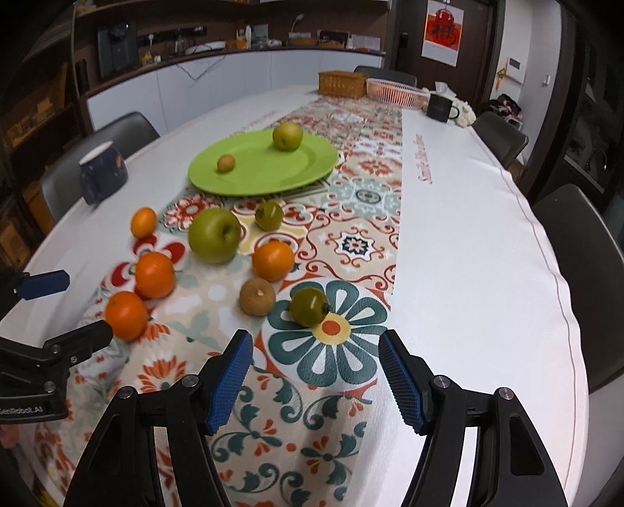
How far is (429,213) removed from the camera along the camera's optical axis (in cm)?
27.6

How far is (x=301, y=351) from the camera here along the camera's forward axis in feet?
0.541

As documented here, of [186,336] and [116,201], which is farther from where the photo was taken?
[116,201]

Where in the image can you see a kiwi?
(257, 297)

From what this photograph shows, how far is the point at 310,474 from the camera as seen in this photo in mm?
110

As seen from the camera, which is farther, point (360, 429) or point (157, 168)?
point (157, 168)

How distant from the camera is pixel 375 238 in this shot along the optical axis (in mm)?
240

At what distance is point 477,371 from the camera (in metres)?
0.152

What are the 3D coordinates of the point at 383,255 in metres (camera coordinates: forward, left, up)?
(0.226, -0.065, 0.012)

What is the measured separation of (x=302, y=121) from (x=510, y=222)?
478 millimetres

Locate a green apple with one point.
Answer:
[214,234]

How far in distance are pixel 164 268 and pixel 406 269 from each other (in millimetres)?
215

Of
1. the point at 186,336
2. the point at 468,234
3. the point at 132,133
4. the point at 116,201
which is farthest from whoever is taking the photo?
the point at 132,133

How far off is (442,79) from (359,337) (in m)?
2.465

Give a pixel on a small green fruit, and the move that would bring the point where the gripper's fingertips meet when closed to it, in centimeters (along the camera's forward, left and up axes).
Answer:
[309,306], offset (3.4, 0.5, 1.0)

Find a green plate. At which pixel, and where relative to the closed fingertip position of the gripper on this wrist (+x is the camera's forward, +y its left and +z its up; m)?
(257, 179), offset (0.166, 0.078, 0.153)

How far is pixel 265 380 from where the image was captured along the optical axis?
0.490ft

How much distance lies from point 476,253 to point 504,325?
9.4 centimetres

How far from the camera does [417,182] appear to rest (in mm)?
326

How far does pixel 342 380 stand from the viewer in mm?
152

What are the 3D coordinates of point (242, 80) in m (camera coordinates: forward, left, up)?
(1.229, 0.507, 1.299)
